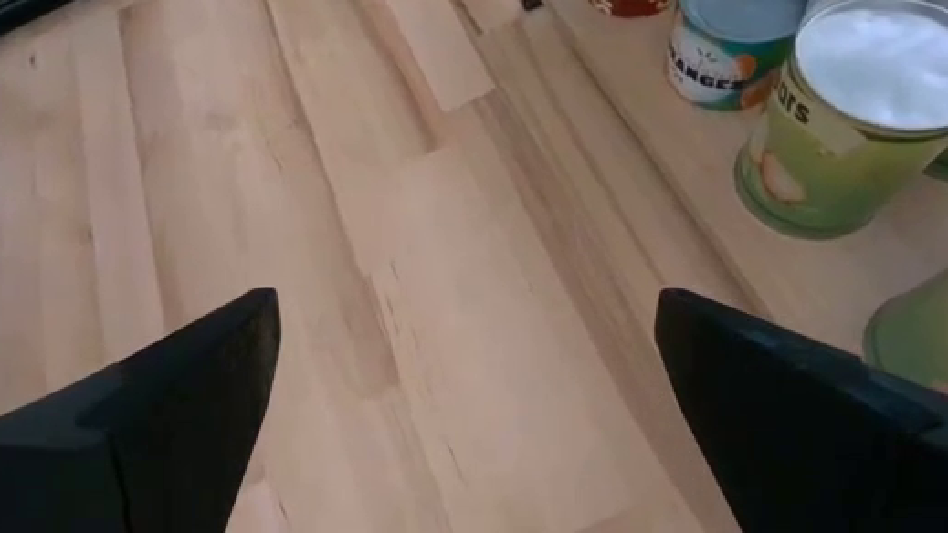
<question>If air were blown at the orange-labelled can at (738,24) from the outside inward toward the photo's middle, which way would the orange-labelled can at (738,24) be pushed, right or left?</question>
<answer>left</answer>
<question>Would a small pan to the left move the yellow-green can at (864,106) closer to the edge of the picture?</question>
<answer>yes</answer>
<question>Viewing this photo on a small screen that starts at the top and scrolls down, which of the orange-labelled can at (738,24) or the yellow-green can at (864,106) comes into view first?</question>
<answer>the orange-labelled can</answer>
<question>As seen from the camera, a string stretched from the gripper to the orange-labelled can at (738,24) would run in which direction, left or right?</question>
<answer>right</answer>
